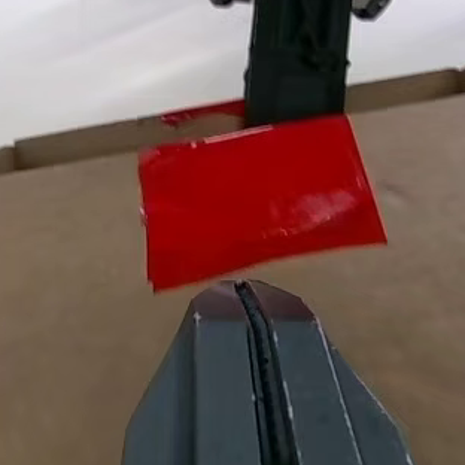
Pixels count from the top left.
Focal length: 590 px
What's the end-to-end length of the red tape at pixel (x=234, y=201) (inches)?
around 1.9 inches
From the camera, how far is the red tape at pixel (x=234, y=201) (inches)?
Approximately 4.8 inches.
